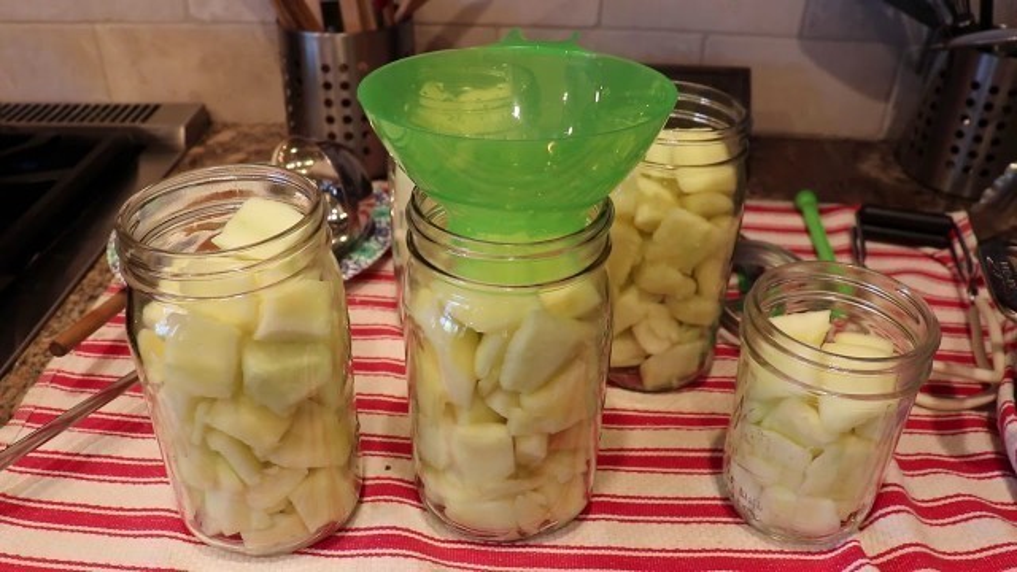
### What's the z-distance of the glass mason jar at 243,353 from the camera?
about 0.507 m

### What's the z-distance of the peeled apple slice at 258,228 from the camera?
about 0.536 m

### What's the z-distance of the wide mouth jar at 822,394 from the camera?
about 0.537 m

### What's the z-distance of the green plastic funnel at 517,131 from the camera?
about 0.551 m

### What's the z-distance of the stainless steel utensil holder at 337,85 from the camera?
about 0.848 m

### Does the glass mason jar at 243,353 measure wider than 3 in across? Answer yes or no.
yes

